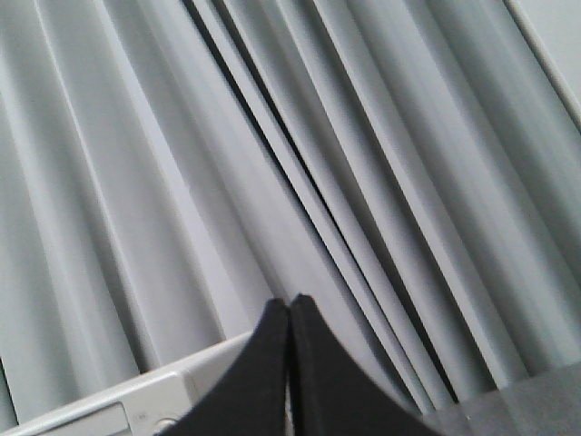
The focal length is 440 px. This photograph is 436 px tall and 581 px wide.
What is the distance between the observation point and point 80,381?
824 millimetres

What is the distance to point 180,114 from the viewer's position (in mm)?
818

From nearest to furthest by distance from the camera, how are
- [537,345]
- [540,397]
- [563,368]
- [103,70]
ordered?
[540,397], [563,368], [537,345], [103,70]

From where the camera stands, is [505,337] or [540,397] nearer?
[540,397]

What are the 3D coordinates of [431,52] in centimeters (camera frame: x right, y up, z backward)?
(21.5, 24.4, -70.1)

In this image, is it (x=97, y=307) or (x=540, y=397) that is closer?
(x=540, y=397)

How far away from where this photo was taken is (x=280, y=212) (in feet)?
2.520

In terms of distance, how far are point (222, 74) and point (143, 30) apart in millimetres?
189

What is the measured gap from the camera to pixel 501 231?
673mm

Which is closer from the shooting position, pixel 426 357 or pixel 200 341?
pixel 426 357

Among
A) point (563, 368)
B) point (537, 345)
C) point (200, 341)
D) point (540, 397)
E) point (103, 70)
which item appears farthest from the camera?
point (103, 70)

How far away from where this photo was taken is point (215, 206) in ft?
2.538

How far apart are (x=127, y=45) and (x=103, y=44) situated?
6.5 centimetres

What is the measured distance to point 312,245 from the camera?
29.15 inches

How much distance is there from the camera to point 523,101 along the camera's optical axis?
68.9cm

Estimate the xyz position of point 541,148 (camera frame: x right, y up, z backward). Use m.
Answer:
(0.375, 0.090, -0.680)

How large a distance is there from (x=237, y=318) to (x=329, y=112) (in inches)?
14.75

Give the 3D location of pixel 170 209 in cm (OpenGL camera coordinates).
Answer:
(-22.3, -0.2, -80.1)

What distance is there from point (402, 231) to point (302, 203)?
16.9cm

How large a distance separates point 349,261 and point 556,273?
0.990 feet

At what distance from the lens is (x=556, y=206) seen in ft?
2.207

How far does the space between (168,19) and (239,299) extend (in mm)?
526

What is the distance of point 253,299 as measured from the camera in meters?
0.732
